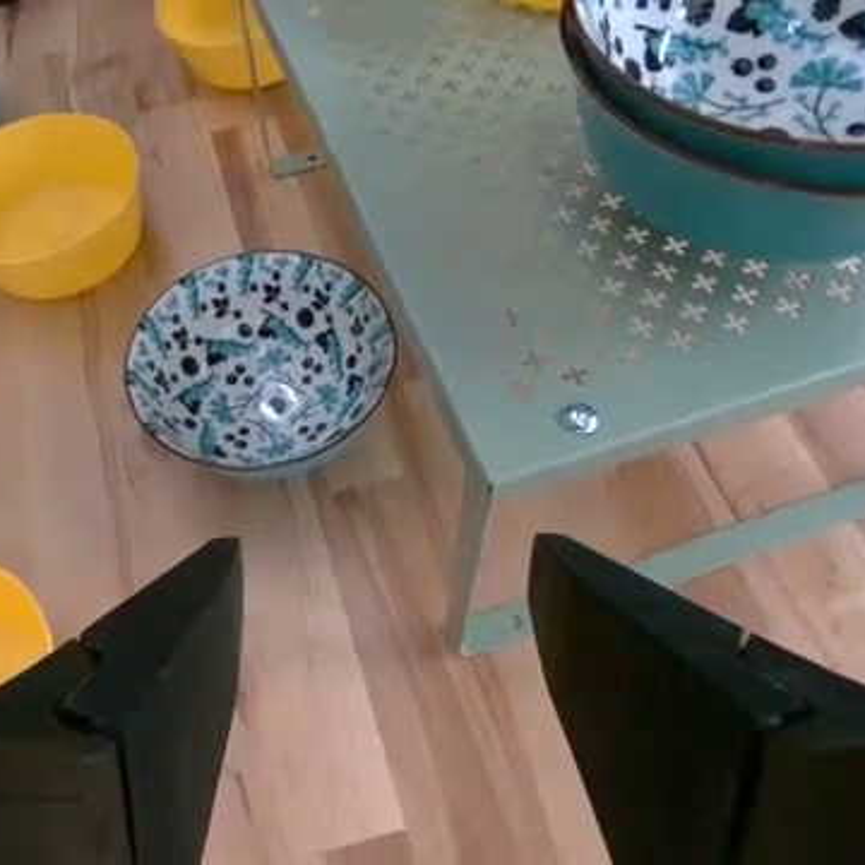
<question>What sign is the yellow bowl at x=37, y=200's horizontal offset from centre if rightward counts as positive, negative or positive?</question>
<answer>negative</answer>
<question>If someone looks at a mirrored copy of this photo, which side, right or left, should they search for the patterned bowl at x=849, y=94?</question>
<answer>left</answer>
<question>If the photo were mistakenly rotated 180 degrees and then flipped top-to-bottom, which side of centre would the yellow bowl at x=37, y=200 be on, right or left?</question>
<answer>right</answer>
